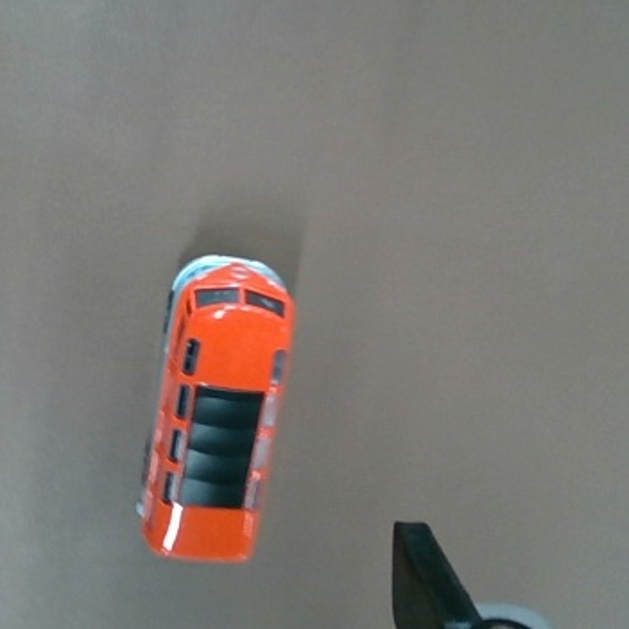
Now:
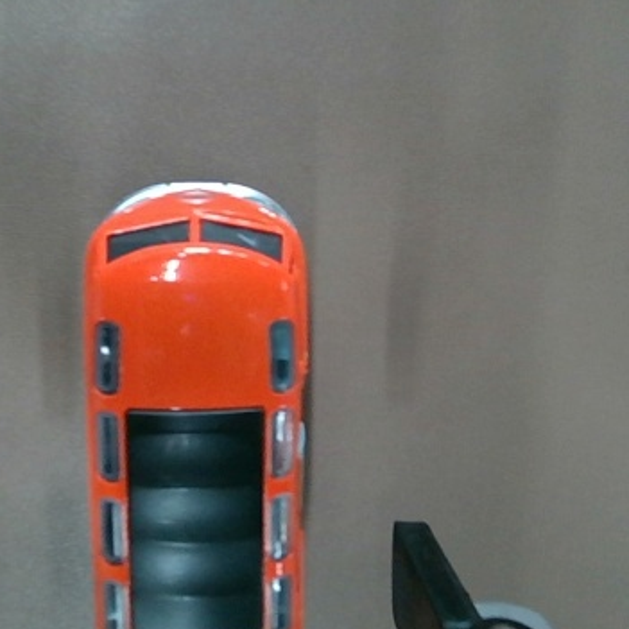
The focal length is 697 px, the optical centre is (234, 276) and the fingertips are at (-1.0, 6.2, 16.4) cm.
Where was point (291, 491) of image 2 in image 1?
[270, 435]
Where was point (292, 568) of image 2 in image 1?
[264, 475]
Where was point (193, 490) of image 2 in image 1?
[222, 429]
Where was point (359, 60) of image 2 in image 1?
[336, 197]
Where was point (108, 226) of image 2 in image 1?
[193, 283]
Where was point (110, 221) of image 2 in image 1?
[194, 280]
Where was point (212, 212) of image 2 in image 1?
[250, 285]
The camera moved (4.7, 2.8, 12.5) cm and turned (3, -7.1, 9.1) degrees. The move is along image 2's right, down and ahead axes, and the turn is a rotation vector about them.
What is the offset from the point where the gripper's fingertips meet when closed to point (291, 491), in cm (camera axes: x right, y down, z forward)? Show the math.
Match in image 1: (270, 435)
Lens distortion: small
Without the rotation = (270, 435) rotated by (-3, 7.1, -9.1) degrees = (387, 462)
Shift in x = 387 − 291 = 96 px
Pixels from centre = 387 − 234 = 153 px
Depth = (focal length × move right − pixels from centre × move ahead) ÷ shift = (697 × 4.7 − 153 × 12.5) ÷ 96 = (3275.9 − 1912.5) ÷ 96 = 1363.4 ÷ 96 = 14.2 cm
Right of the camera = (x − centre x) × depth ÷ focal length = (291 − 234) × 14.2 ÷ 697 = 1.2 cm
Down from the camera = (y − centre y) × depth ÷ focal length = (491 − 276) × 14.2 ÷ 697 = 4.4 cm
From the fingertips = (right, down, depth) − fingertips = (1.2, 4.4, 14.2) − (-1.0, 6.2, 16.4) = (2.2, -1.8, -2.2) cm
Would closing now pinch that exact spot? no
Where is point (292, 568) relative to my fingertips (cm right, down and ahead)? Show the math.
Match in image 1: (264, 475)
Lens distortion: small
Without the rotation = (264, 475) rotated by (-3, 7.1, -9.1) degrees = (388, 504)
Shift in x = 388 − 292 = 96 px
Pixels from centre = 388 − 234 = 154 px
Depth = (focal length × move right − pixels from centre × move ahead) ÷ shift = (697 × 4.7 − 154 × 12.5) ÷ 96 = (3275.9 − 1925) ÷ 96 = 1350.9 ÷ 96 = 14.1 cm
Right of the camera = (x − centre x) × depth ÷ focal length = (292 − 234) × 14.1 ÷ 697 = 1.2 cm
Down from the camera = (y − centre y) × depth ÷ focal length = (568 − 276) × 14.1 ÷ 697 = 5.9 cm
From the fingertips = (right, down, depth) − fingertips = (1.2, 5.9, 14.1) − (-1.0, 6.2, 16.4) = (2.2, -0.3, -2.3) cm
Would closing now pinch that exact spot? maybe
